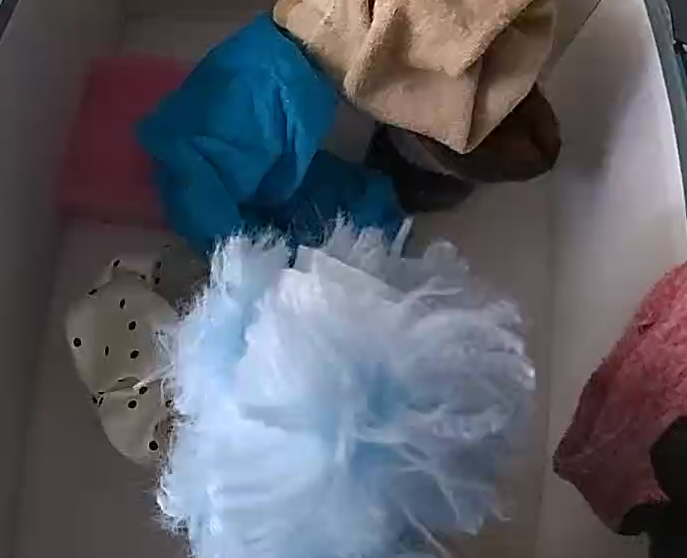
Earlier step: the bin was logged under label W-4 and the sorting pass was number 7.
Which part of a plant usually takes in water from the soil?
The roots usually take in water from the soil.

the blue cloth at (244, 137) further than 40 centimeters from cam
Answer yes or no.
No

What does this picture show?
A pale box or bin seen from above holds a fluffy light blue item and several pieces of fabric in blue, beige, pink and spotted white, with something reddish at the right edge.

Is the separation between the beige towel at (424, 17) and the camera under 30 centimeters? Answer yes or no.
Yes

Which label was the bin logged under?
The bin was logged under label W-4.

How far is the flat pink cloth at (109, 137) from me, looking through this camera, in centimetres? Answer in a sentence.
It's 21.6 centimeters away.

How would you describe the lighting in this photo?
Dim and a bit shadowy

